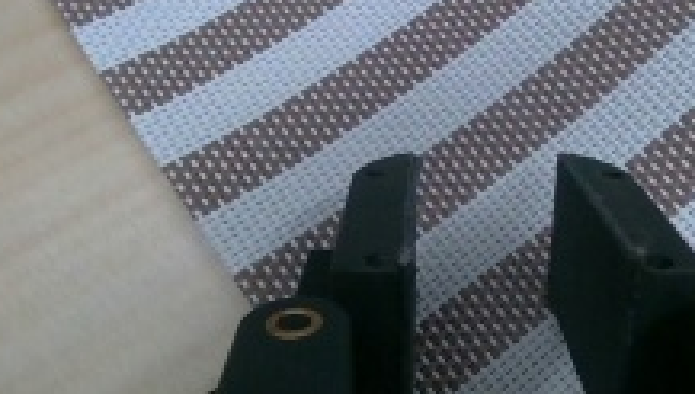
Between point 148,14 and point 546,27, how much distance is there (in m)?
0.07

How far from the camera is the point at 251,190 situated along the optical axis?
117 millimetres

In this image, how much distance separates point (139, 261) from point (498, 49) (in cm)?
6.9

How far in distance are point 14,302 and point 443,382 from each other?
7.1cm

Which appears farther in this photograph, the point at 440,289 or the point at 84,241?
the point at 84,241

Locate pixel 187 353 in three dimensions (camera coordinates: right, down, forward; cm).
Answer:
(-2.4, 2.4, 11.2)

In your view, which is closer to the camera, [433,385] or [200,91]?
[433,385]

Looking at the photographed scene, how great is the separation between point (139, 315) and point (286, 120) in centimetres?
3.9

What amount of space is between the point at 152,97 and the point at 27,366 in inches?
1.90

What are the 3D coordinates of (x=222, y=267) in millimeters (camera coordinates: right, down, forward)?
(-20, 11, 116)

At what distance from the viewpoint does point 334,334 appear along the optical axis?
0.214 ft

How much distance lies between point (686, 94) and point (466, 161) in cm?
3.8

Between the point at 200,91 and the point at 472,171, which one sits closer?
the point at 472,171

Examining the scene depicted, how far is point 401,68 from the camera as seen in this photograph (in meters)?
0.11

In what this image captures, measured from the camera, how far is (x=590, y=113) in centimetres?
10.6

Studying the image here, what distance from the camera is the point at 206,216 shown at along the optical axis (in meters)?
0.12

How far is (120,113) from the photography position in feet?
0.42

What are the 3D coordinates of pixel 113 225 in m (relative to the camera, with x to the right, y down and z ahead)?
(-0.038, 0.005, 0.121)

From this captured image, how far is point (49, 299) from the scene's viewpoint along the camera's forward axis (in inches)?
4.64

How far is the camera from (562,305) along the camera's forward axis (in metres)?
0.09

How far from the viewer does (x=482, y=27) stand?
11.7cm
